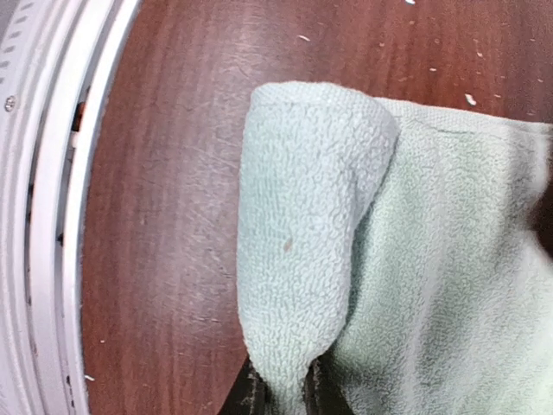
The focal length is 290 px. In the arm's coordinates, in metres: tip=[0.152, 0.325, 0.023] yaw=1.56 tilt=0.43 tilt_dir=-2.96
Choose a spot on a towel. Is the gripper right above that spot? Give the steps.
Towel: pixel (390, 258)
Going straight down, the gripper lands at: (285, 362)
Offset right in the image ~ 0.037 m
Offset up in the image ~ 0.034 m
Image right, in the arm's axes = (cos(yaw), sin(yaw)) = (cos(1.56), sin(1.56)) = (0.011, 1.000)
Image up, in the arm's axes = (-sin(yaw), cos(yaw)) = (-1.000, 0.011)
Move = offset right * image right + offset up * image up = 0.037 * (0.011, 1.000) + 0.034 * (-1.000, 0.011) = (-0.034, 0.037) m
New position = tip + move = (0.152, 0.325) + (-0.034, 0.037) = (0.118, 0.362) m
Length of the move = sqrt((-0.034)**2 + 0.037**2) = 0.050 m
Lined up (within 0.02 m)? 0.050 >= 0.02, so no
